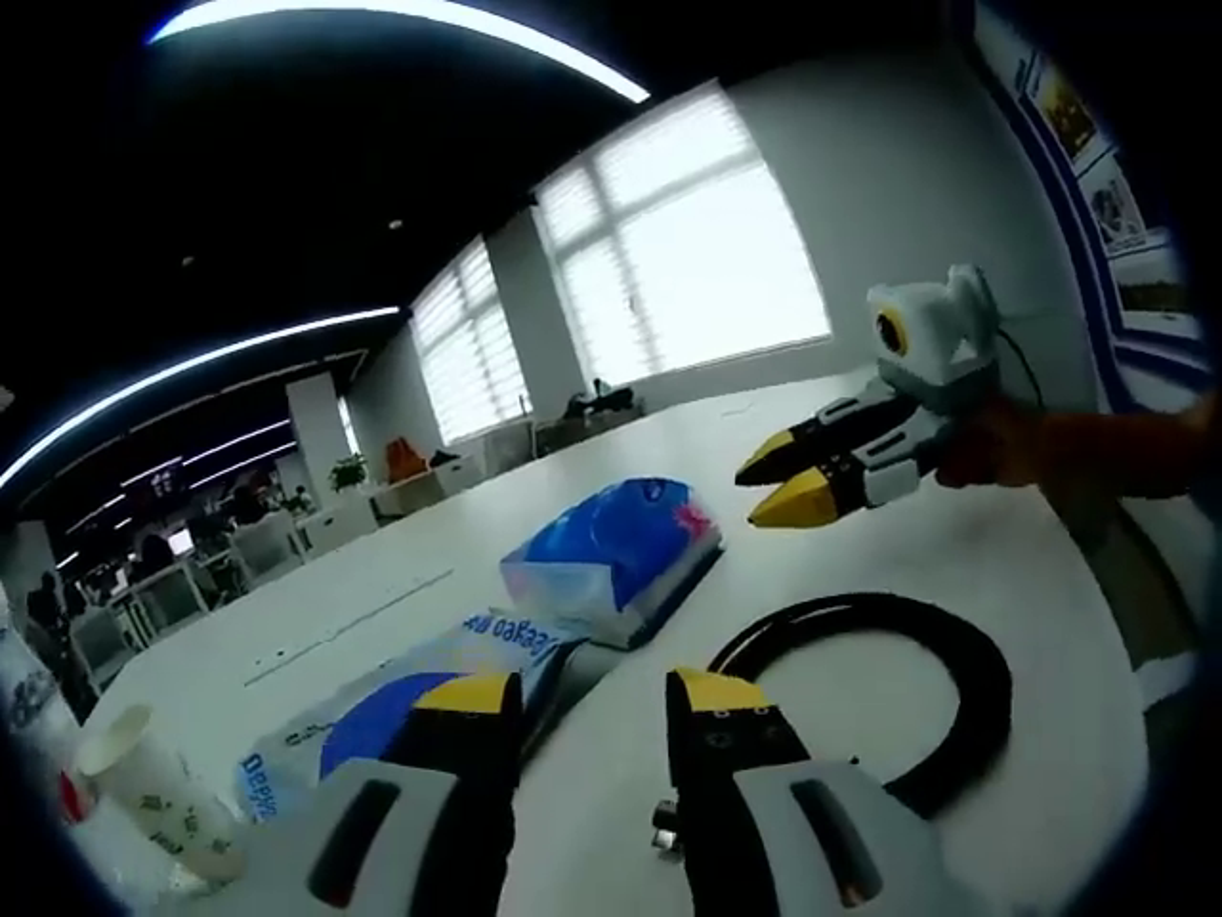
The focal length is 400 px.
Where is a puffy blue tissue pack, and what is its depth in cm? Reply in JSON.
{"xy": [611, 545], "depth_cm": 23.7}
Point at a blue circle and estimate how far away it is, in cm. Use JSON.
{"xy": [382, 726], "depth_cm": 16.1}
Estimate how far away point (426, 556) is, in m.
0.545
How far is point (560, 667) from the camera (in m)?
0.188
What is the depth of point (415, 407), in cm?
470.6
